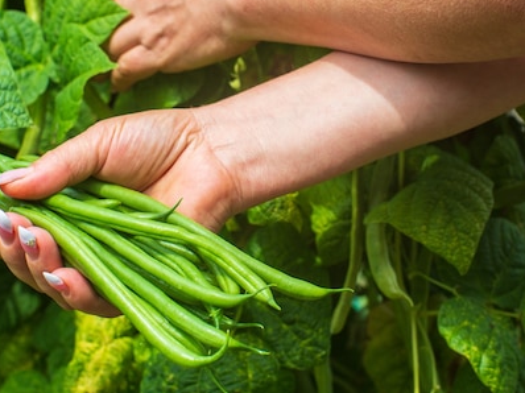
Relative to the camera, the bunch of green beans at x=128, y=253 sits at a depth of 30 in.
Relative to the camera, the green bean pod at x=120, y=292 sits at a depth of 30 in.
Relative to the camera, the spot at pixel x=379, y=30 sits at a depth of 33 in.
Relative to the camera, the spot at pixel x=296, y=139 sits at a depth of 34 in.
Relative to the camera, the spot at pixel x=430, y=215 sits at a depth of 37 in.
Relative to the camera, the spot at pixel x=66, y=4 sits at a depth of 39 in.
